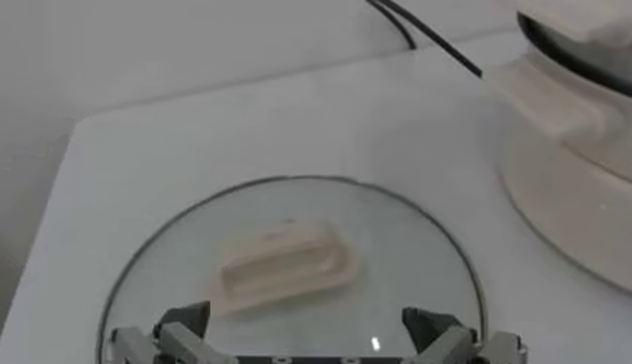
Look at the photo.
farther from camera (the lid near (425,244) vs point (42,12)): Point (42,12).
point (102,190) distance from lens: 47 centimetres.
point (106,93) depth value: 58 centimetres.
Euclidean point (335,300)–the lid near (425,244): 9 centimetres.
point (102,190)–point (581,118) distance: 42 centimetres.
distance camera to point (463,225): 40 centimetres.
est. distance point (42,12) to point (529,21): 49 centimetres.
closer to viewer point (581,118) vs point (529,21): Point (581,118).
